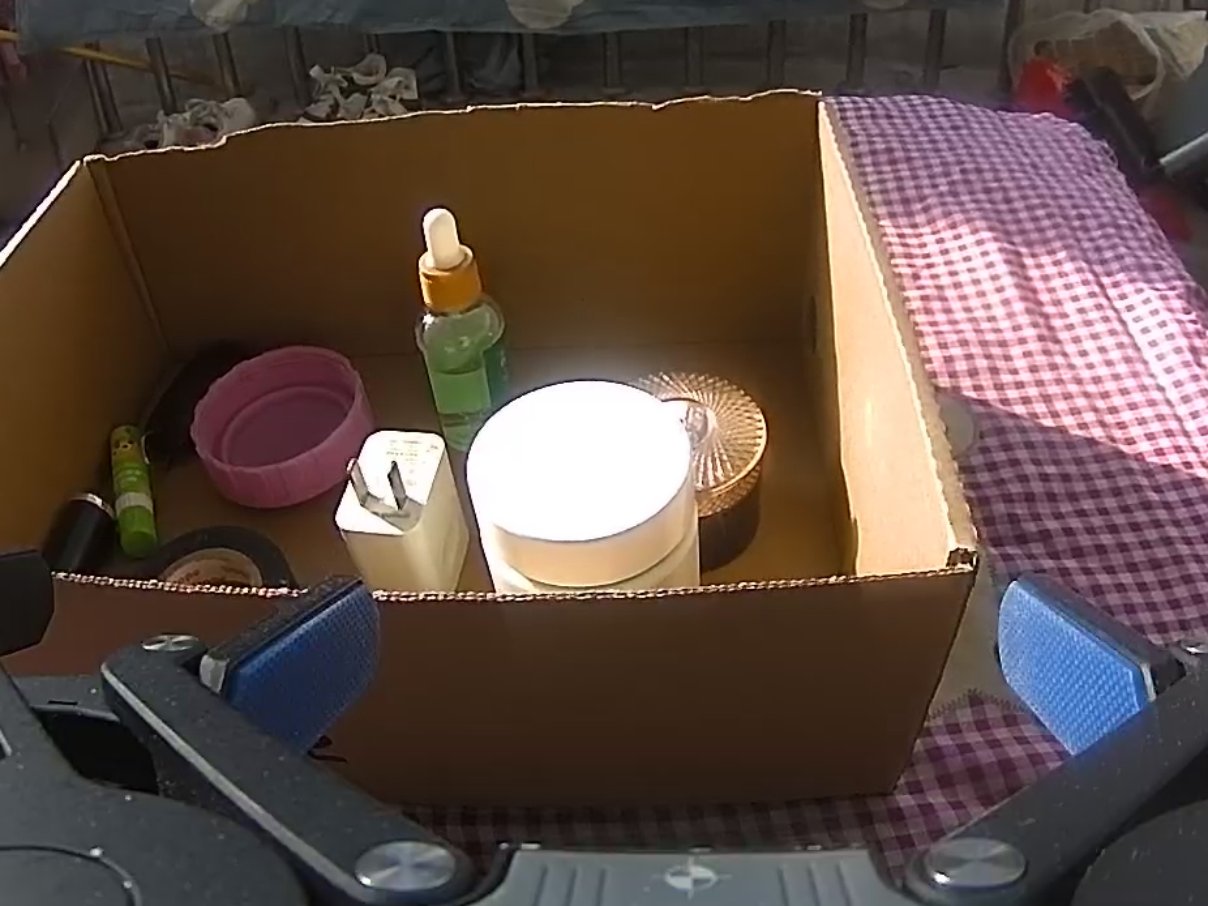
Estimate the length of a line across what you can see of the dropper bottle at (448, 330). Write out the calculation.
Actual size ≈ 3.0 cm
Endpoints: (417, 333), (504, 327)
Apparent size = √((504 − 417)² + (333 − 327)²) = 87 px
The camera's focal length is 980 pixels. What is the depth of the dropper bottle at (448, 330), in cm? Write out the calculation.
Depth = focal length × actual size / apparent size = 980 × 3.0 / 87 = 33.8 cm
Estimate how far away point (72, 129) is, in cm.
154.3
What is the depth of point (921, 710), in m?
0.217
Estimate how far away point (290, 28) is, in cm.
153.3
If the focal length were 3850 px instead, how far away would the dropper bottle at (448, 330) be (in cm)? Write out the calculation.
Depth = focal length × actual size / apparent size = 3850 × 3.0 / 87 = 132.8 cm
